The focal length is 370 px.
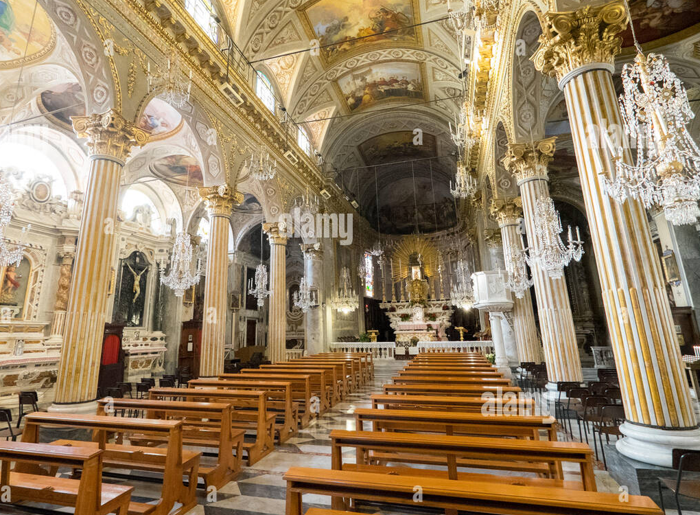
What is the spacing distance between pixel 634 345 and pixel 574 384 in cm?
235

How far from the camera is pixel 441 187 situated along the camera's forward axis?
2512cm

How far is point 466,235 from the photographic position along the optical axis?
22.1 metres

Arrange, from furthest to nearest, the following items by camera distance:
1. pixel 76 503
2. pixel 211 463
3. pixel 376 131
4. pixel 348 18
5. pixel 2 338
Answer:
1. pixel 376 131
2. pixel 348 18
3. pixel 2 338
4. pixel 211 463
5. pixel 76 503

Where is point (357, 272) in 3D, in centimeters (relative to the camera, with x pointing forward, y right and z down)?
(2075, 29, 82)

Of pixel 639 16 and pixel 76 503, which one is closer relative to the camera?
pixel 76 503

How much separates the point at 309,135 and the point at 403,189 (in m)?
10.9

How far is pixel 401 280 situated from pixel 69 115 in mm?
18053

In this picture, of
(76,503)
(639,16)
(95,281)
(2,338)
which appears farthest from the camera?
(2,338)

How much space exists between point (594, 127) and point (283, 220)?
9.84m

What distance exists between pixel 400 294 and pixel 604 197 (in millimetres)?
19445

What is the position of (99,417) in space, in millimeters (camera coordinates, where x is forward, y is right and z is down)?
(2976, -2137, 1361)

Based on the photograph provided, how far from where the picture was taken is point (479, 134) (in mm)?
13351

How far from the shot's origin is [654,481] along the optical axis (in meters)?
3.32

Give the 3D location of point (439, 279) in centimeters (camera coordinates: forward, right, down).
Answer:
(2322, 528, 135)

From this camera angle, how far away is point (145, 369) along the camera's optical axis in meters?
12.2

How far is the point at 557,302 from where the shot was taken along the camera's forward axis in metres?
7.47

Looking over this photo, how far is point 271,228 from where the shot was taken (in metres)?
12.9

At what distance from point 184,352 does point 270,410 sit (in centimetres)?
999

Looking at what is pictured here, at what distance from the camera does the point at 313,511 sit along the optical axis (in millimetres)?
1817

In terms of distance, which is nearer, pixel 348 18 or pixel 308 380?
pixel 308 380

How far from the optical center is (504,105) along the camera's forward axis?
356 inches
